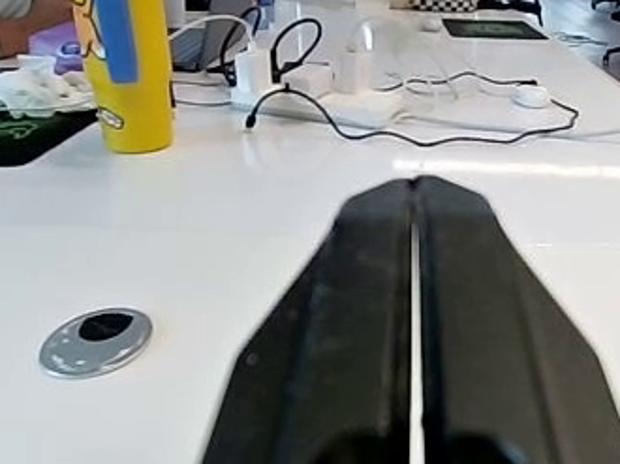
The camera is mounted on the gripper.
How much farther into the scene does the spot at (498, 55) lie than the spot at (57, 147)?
17.5in

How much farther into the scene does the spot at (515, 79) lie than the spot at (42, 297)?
20.3in

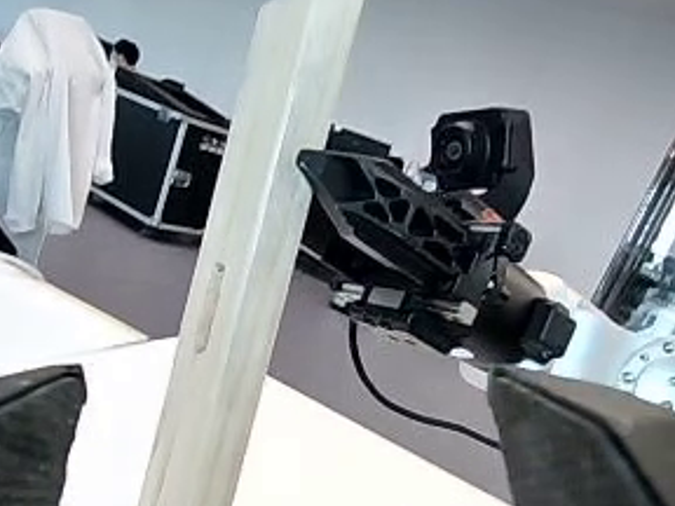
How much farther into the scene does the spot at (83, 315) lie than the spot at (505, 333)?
23.3in

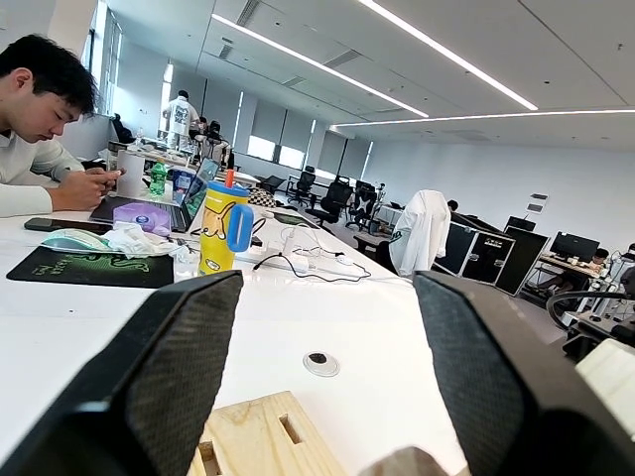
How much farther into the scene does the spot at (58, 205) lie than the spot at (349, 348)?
10.3in

